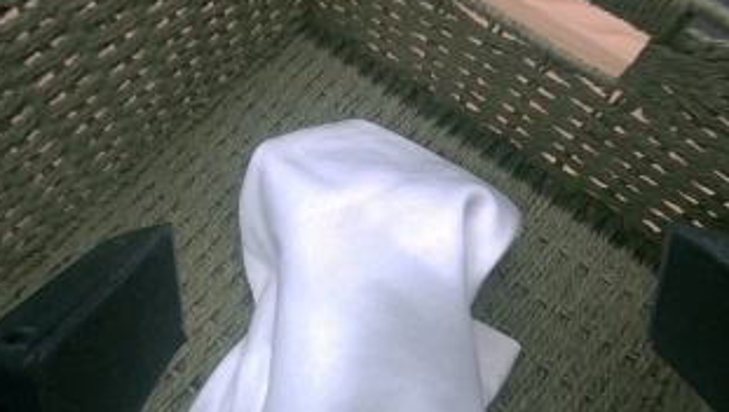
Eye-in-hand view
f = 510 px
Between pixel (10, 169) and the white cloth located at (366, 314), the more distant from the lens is pixel (10, 169).
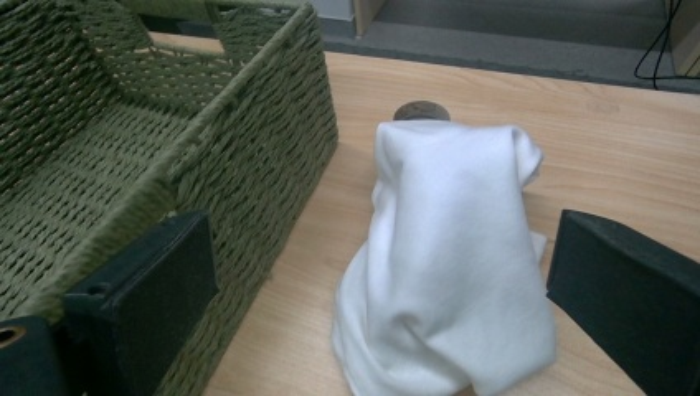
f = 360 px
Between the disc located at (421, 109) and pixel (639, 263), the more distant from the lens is the disc located at (421, 109).
